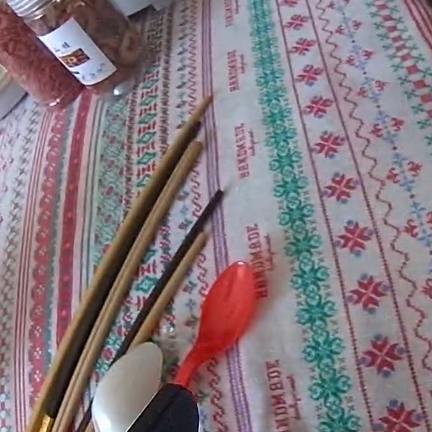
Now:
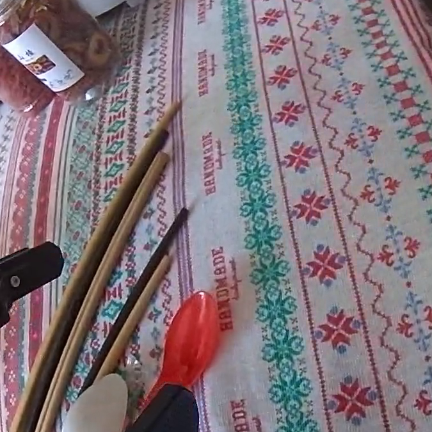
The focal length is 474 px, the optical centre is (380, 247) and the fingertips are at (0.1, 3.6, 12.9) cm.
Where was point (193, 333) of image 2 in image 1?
[229, 302]
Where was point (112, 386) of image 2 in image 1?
[146, 354]
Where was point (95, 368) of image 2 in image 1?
[128, 340]
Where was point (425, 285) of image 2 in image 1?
out of view
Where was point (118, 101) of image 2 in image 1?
[148, 95]
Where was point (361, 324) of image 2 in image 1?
[389, 288]
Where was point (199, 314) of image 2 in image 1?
[235, 284]
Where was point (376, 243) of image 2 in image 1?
[401, 218]
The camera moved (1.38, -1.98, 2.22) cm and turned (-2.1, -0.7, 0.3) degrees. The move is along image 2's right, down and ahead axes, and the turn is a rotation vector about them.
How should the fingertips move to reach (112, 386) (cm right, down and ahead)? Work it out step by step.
Same point in image 1: (146, 354)
Lens distortion: too large to triangulate
Depth by eye ≈ 18.8 cm
Right of the camera ≈ -12.4 cm
Down from the camera ≈ 6.4 cm
Offset = (right, down, depth) − fingertips = (-12.4, 6.4, 18.8) − (0.1, 3.6, 12.9) = (-12.5, 2.8, 5.9) cm
Between the fingers? no
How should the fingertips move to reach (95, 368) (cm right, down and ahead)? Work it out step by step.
Same point in image 1: (128, 340)
Lens distortion: too large to triangulate
Depth by eye ≈ 19.9 cm
Right of the camera ≈ -14.1 cm
Down from the camera ≈ 6.0 cm
Offset = (right, down, depth) − fingertips = (-14.1, 6.0, 19.9) − (0.1, 3.6, 12.9) = (-14.2, 2.4, 7.0) cm
Between the fingers? no
